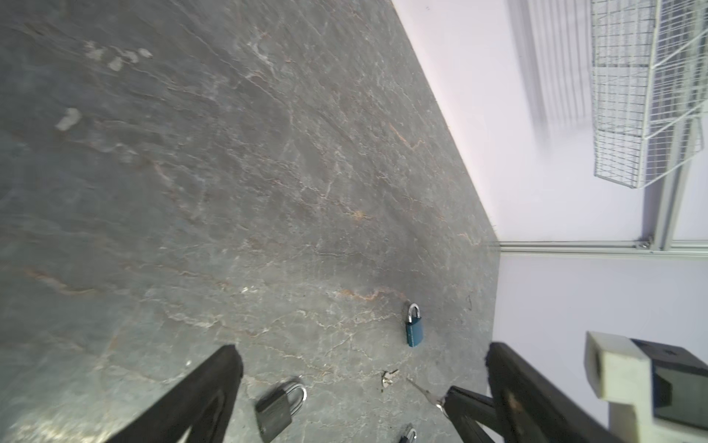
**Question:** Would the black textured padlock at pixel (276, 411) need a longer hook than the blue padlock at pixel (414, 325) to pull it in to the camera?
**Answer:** no

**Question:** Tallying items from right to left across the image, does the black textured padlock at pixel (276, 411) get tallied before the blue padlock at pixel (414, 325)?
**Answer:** no

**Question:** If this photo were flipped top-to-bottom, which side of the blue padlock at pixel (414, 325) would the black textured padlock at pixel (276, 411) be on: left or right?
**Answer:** left

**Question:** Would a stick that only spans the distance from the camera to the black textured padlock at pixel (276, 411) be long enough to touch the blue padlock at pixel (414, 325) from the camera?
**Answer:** no

